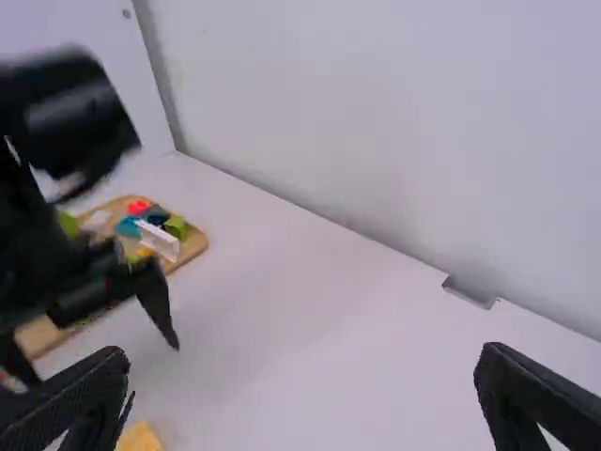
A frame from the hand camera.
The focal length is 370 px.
State the up/down offset of the yellow block at pixel (138,437) from the gripper's pointing line in the end effector's frame. (in m)

0.253 m down

Relative to the gripper, how far over to the left or right is the yellow block at pixel (138,437) in m?

0.155 m left

Still short of the yellow block at pixel (138,437) after the jaws advance 0.06 m straight ahead? Return a boolean.

True

